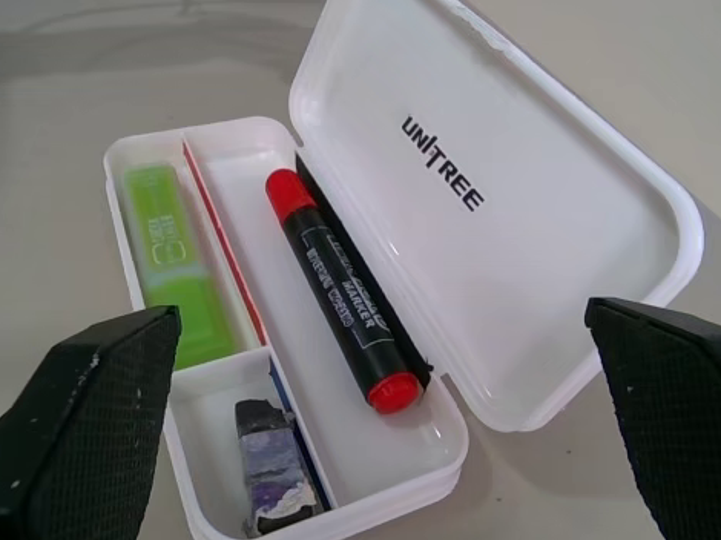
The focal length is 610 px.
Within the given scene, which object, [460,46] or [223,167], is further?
[223,167]

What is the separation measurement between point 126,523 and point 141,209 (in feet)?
0.570

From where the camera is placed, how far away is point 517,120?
177 mm

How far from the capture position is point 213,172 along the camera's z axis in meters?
0.277

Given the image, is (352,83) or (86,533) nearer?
(86,533)

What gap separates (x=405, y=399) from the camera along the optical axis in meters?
0.189

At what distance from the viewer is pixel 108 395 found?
0.231 ft

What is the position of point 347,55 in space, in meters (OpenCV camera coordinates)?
(-0.005, -0.086, 0.246)

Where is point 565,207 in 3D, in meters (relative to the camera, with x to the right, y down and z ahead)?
(0.054, -0.016, 0.162)

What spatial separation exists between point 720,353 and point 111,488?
7.4 cm

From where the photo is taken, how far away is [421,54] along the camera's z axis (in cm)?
21.1

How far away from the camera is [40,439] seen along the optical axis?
0.194ft

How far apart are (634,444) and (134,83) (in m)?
0.317

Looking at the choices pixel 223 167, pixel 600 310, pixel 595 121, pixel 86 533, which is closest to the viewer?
pixel 86 533

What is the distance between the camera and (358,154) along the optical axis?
0.239m

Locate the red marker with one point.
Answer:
(333, 286)

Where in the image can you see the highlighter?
(167,247)

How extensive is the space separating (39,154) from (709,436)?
0.291m

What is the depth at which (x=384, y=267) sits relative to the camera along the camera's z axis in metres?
0.223
